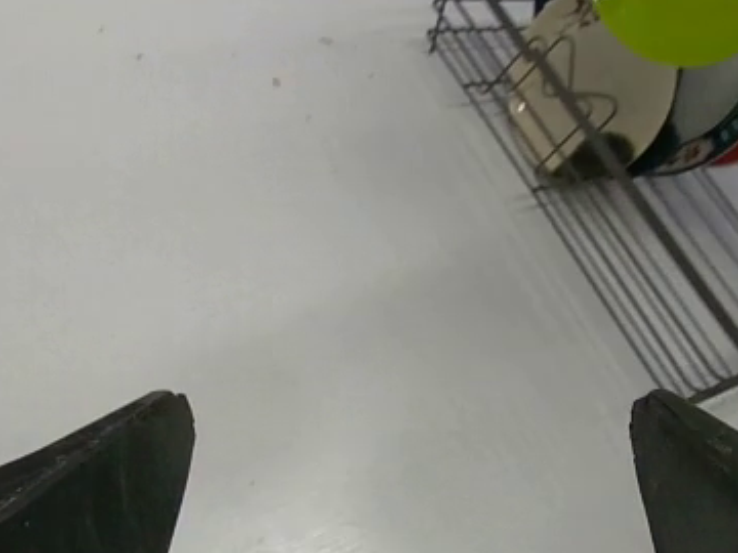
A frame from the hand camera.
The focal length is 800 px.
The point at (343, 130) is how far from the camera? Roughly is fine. 60 cm.
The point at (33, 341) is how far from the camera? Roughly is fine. 43 cm.
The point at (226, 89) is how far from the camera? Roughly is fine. 58 cm.
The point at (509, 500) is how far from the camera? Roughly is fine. 47 cm.
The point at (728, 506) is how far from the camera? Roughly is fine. 10 cm.
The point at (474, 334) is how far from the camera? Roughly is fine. 53 cm.
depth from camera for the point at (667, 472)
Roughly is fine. 12 cm.
